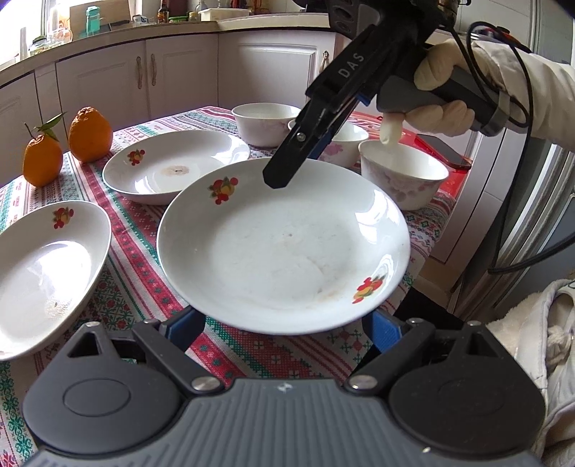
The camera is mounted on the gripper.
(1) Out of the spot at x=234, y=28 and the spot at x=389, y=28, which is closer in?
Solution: spot at x=389, y=28
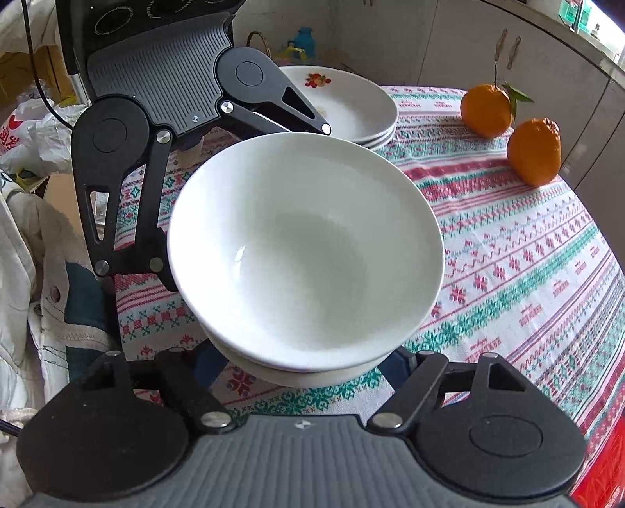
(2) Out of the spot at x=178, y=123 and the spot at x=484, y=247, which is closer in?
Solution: spot at x=178, y=123
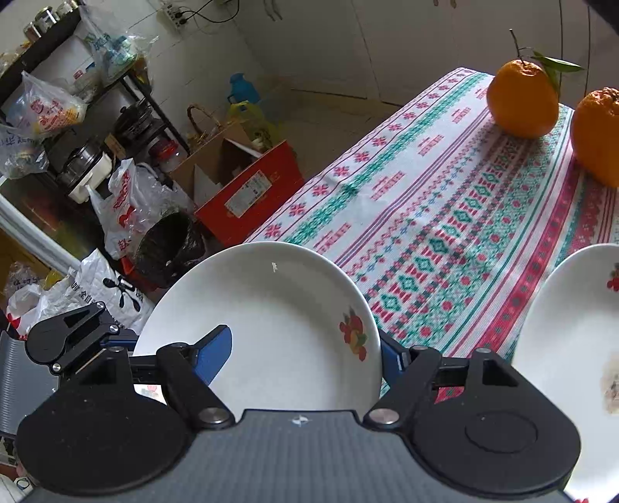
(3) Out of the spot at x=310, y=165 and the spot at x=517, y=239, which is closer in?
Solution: spot at x=517, y=239
